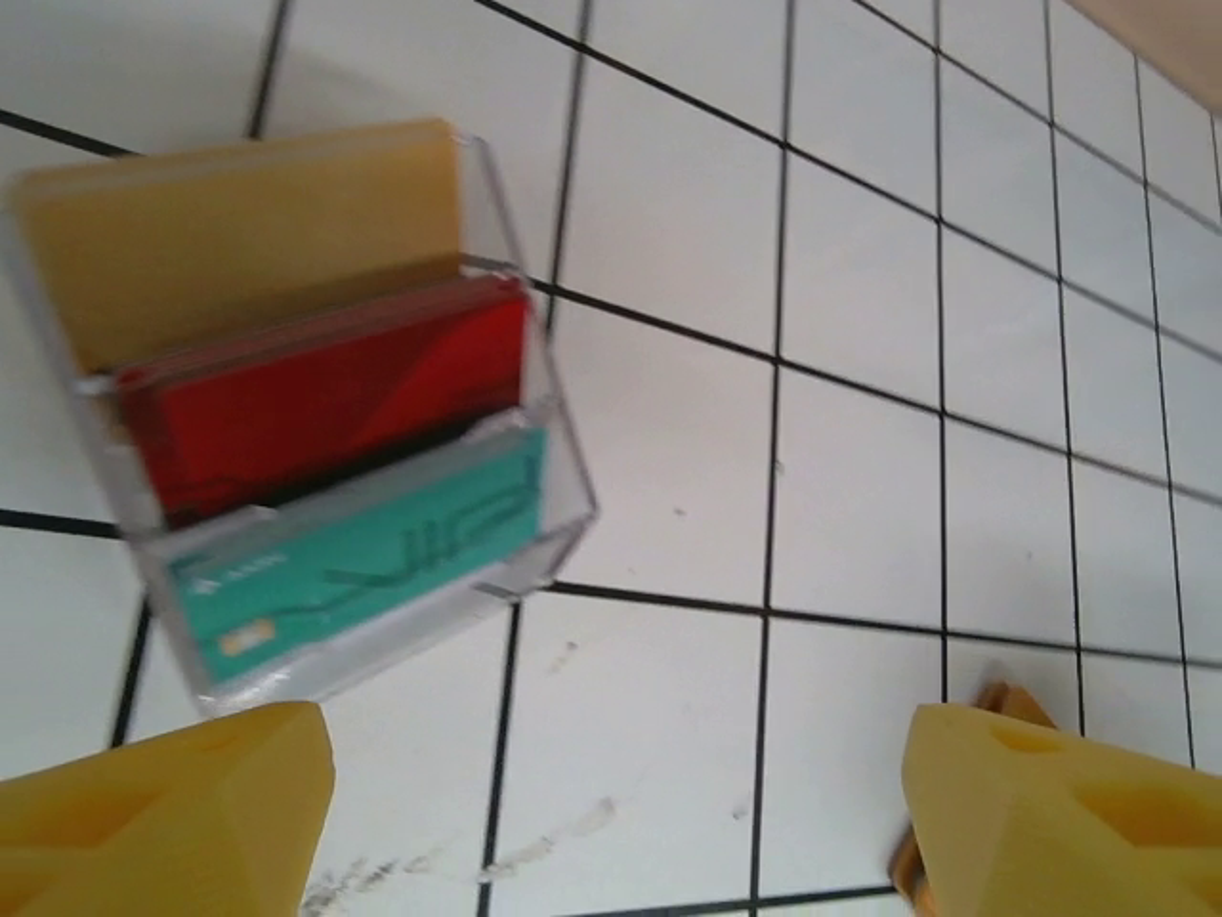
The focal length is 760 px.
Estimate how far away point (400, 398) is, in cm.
17.9
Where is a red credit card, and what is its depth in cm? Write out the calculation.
Location: (235, 421)
Opposite edges: (140, 449), (523, 345)
Size in the image = √((523 - 140)² + (449 - 345)²) = 397 px
Actual size ≈ 8.7 cm
Depth = focal length × actual size / size in the image = 760 × 8.7 / 397 = 16.7 cm
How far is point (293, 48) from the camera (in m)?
0.229
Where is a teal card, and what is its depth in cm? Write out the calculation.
Location: (281, 597)
Opposite edges: (190, 625), (539, 490)
Size in the image = √((539 - 190)² + (625 - 490)²) = 374 px
Actual size ≈ 8.5 cm
Depth = focal length × actual size / size in the image = 760 × 8.5 / 374 = 17.3 cm
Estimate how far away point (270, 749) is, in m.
0.079
